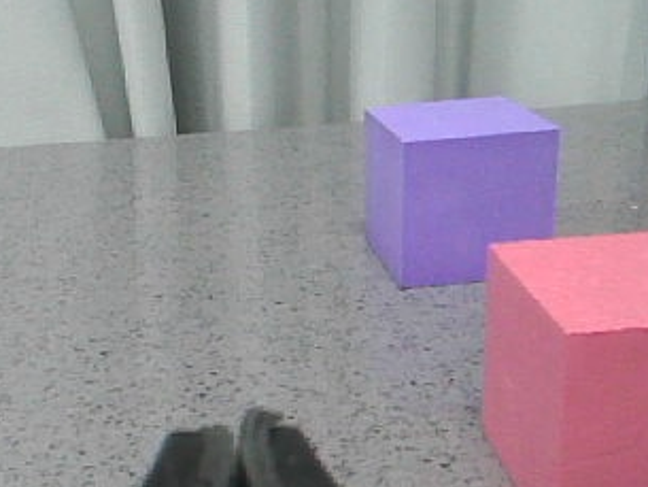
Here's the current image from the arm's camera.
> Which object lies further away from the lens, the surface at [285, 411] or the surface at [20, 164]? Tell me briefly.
The surface at [20, 164] lies farther out.
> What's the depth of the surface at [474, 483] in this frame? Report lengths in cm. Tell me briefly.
About 28.6 centimetres from the camera.
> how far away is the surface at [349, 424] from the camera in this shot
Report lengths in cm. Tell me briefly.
I'd estimate 31.6 centimetres.
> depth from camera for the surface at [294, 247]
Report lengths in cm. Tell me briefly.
The camera is 45.8 centimetres from the surface at [294, 247].
